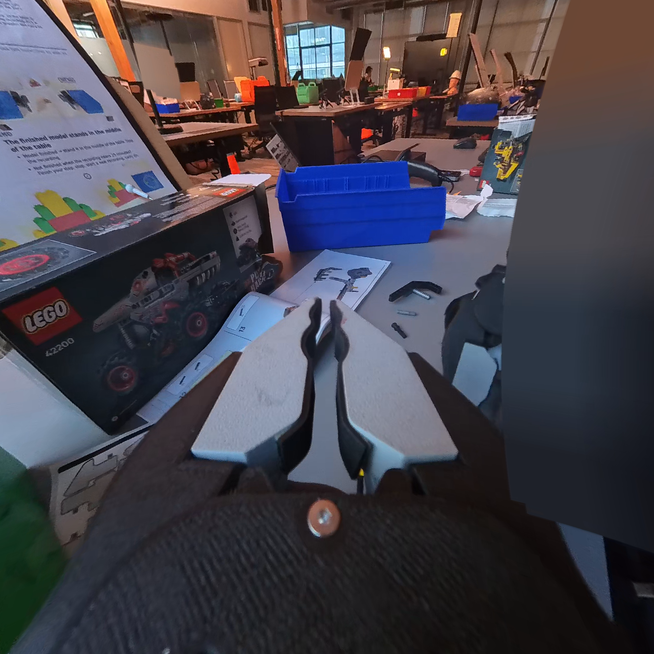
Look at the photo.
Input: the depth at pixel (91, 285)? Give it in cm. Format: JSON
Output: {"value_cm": 20.2}
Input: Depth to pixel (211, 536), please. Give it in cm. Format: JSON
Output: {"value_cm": 4.7}
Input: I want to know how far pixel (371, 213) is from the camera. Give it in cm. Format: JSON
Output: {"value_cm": 47.0}
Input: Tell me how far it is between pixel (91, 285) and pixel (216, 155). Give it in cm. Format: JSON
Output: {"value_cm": 204.8}
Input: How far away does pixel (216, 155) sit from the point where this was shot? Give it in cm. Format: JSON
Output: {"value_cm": 182.7}
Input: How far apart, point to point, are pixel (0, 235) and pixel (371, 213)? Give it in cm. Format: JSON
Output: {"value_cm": 45.0}
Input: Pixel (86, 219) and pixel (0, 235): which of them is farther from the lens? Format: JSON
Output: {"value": "pixel (86, 219)"}
